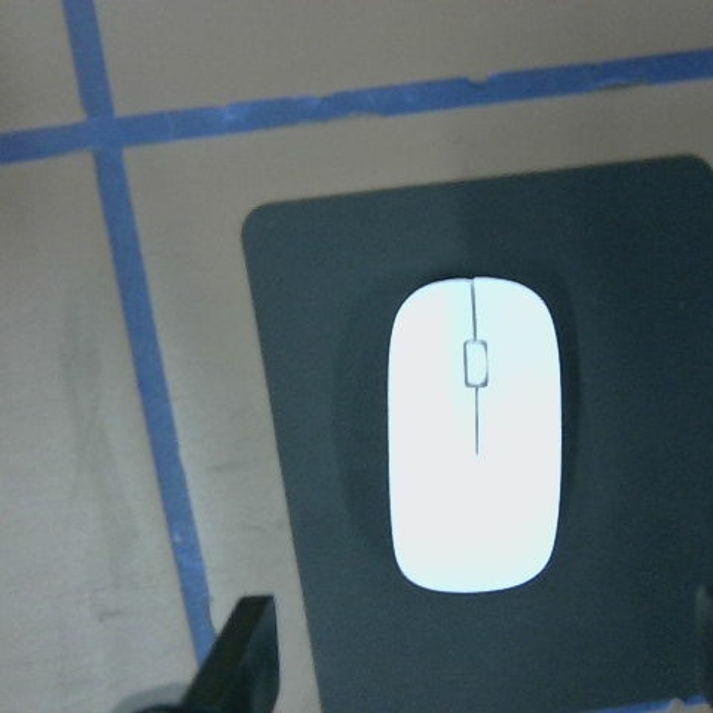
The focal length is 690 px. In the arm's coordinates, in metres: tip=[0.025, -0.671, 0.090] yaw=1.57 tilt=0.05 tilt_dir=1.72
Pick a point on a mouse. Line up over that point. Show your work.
Mouse: at (476, 419)
Spot straight below the gripper: (453, 496)
Error right in the image ≈ 0.008 m
Error up in the image ≈ 0.027 m
Image right, in the arm's axes = (cos(yaw), sin(yaw)) = (cos(1.57), sin(1.57)) = (0.001, 1.000)
Image up, in the arm's axes = (-sin(yaw), cos(yaw)) = (-1.000, 0.001)
Move = error right · image right + error up · image up = 0.008 · (0.001, 1.000) + 0.027 · (-1.000, 0.001) = (-0.027, 0.008) m
Target = tip + move = (0.025, -0.671) + (-0.027, 0.008) = (-0.002, -0.663) m
Length of the move = √((-0.027)² + 0.008²) = 0.028 m
Lined up before the move (within 0.02 m)? 0.028 ≥ 0.02, so no
